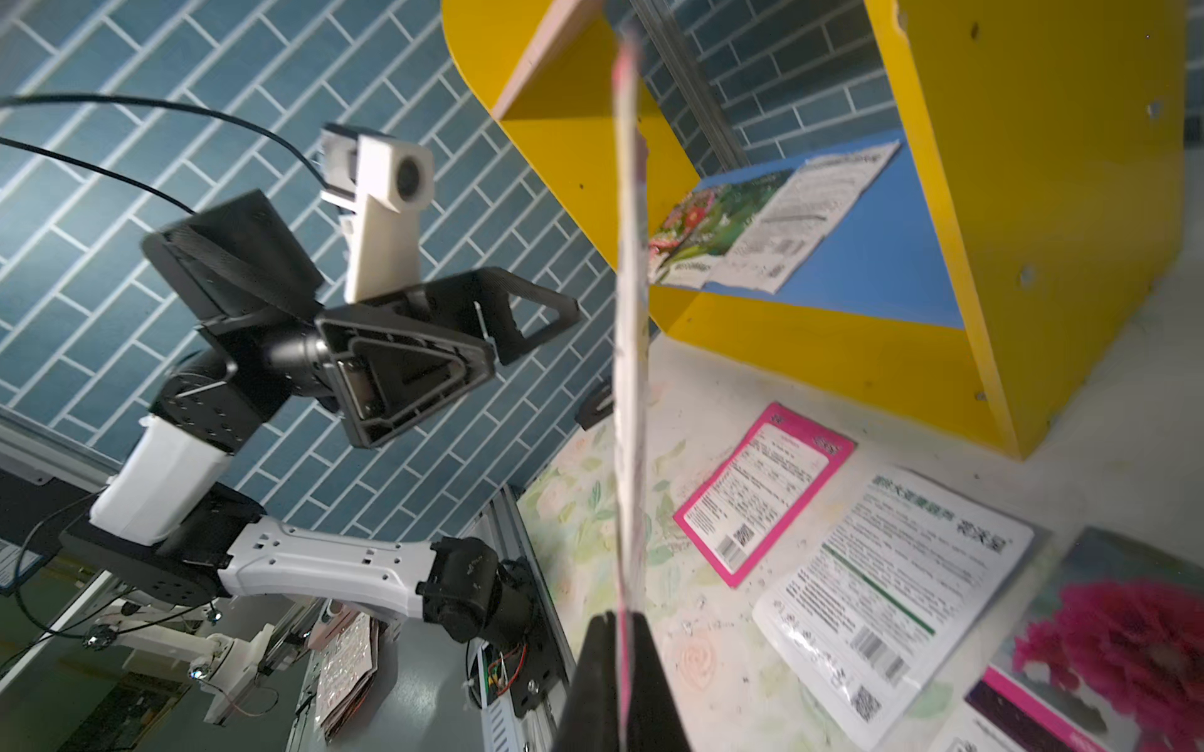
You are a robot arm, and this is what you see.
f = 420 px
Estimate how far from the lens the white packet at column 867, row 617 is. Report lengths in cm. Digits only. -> 31.3
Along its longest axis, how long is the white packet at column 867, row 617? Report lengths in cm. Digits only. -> 17.6
